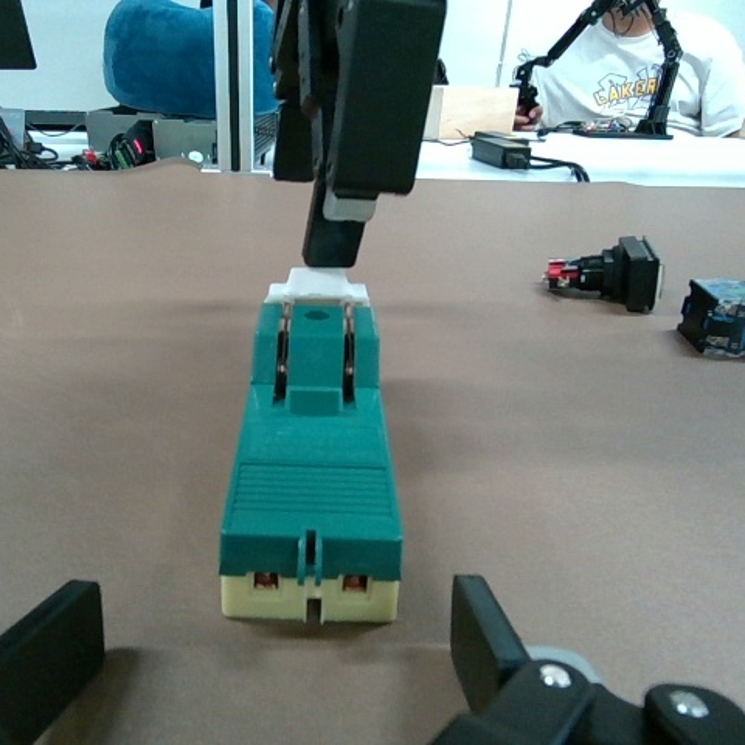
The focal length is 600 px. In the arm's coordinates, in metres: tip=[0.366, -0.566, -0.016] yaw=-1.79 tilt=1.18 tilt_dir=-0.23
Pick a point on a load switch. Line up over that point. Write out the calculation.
Load switch: at (311, 466)
Where the gripper would land: (274, 606)
Error right in the image: about 0.008 m
Error up in the image: about 0.013 m
Image right, in the arm's axes = (cos(yaw), sin(yaw)) = (cos(-1.79), sin(-1.79)) = (-0.217, -0.976)
Image up, in the arm's axes = (-sin(yaw), cos(yaw)) = (0.976, -0.217)
Move = error right * image right + error up * image up = 0.008 * (-0.217, -0.976) + 0.013 * (0.976, -0.217) = (0.011, -0.011) m
Target = tip + move = (0.366, -0.566) + (0.011, -0.011) = (0.377, -0.577) m
Length of the move = sqrt(0.011^2 + (-0.011)^2) = 0.016 m
Already lined up (within 0.02 m)? 0.016 < 0.02, so yes
